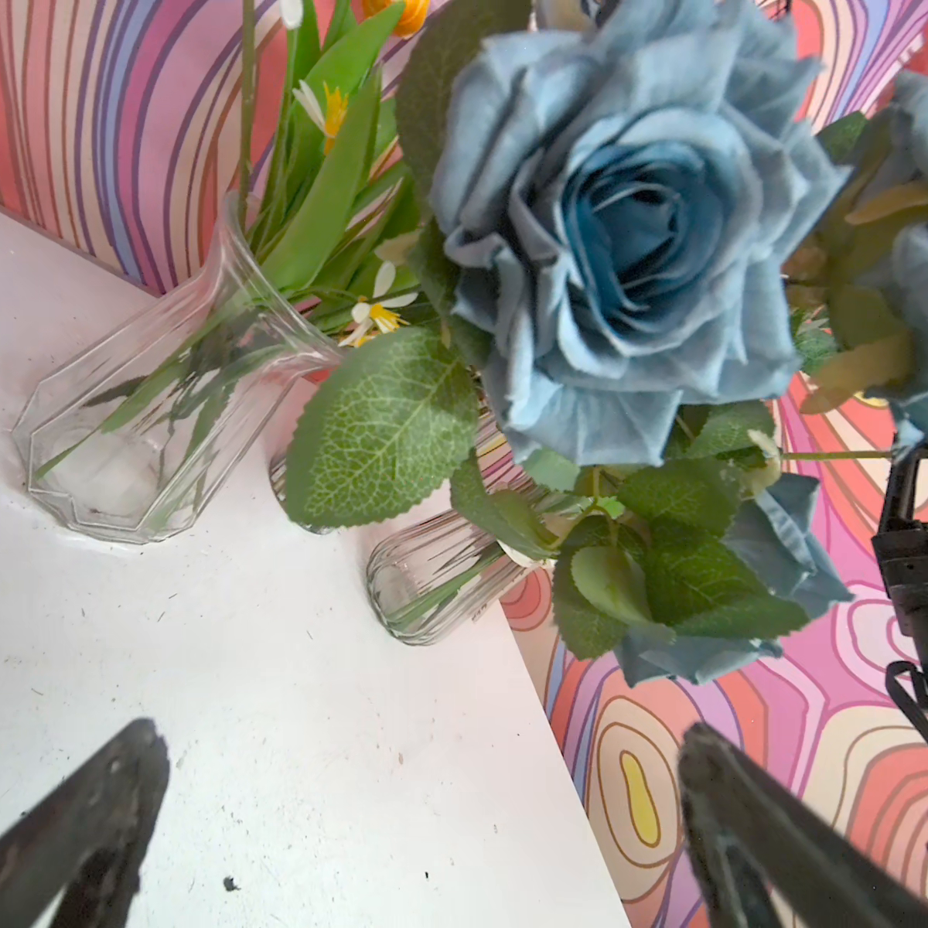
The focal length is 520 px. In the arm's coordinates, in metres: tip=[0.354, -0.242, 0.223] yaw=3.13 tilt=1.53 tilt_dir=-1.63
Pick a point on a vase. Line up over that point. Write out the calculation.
Vase: pixel (143, 420)
Spot straight below the gripper: left of the picture
Offset right in the picture ~ -0.064 m, after correcting for the viewing angle (in raw pixels, the point is right of the landing spot)
Offset up in the picture ~ 0.182 m
Picture right, in the arm's axes = (cos(yaw), sin(yaw)) = (cos(3.13), sin(3.13)) = (-1.000, 0.012)
Picture up, in the arm's axes = (-sin(yaw), cos(yaw)) = (-0.012, -1.000)
Move = offset right * picture right + offset up * picture up = -0.064 * (-1.000, 0.012) + 0.182 * (-0.012, -1.000) = (0.062, -0.183) m
New position = tip + move = (0.354, -0.242) + (0.062, -0.183) = (0.416, -0.425) m
Length of the move = sqrt(0.062**2 + (-0.183)**2) = 0.193 m
Lined up before the move (within 0.02 m)? 0.193 >= 0.02, so no
